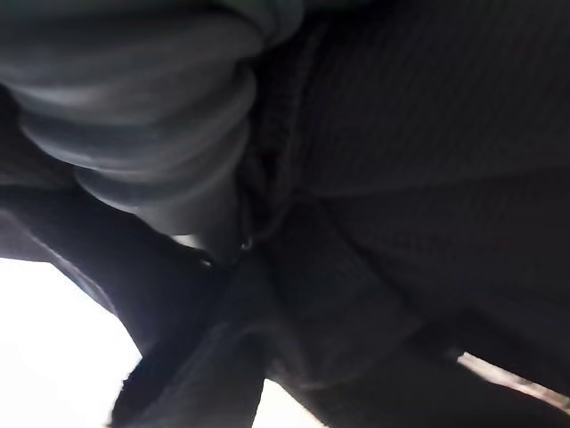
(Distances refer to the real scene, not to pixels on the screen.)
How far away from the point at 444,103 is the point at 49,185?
0.09 m

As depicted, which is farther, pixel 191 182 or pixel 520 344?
pixel 520 344

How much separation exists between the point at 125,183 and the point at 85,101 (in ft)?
0.05

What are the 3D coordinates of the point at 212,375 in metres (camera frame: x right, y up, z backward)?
(-0.014, -0.033, -0.061)

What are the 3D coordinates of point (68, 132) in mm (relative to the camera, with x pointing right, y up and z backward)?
(-36, 16, -49)

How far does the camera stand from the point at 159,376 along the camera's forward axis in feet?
0.22

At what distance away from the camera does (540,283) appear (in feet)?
0.22

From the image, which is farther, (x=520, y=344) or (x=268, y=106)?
(x=520, y=344)

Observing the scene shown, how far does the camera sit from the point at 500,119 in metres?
0.05

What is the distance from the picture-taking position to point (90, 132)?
0.158 ft

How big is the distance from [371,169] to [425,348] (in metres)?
0.07

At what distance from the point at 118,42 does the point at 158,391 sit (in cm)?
7.1

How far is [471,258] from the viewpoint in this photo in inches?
2.69

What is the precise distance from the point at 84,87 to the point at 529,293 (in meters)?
0.10

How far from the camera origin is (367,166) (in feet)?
0.20

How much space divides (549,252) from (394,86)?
0.172 ft

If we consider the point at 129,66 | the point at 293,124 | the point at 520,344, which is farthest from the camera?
the point at 520,344

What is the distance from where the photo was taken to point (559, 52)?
0.05 meters

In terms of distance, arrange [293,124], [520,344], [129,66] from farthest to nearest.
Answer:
[520,344] → [293,124] → [129,66]

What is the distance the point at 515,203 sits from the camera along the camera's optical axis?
61 millimetres

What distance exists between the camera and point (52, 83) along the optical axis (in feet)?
0.14

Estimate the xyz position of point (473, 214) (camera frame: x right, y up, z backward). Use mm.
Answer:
(45, 3, -64)

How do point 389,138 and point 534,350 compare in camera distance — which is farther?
point 534,350
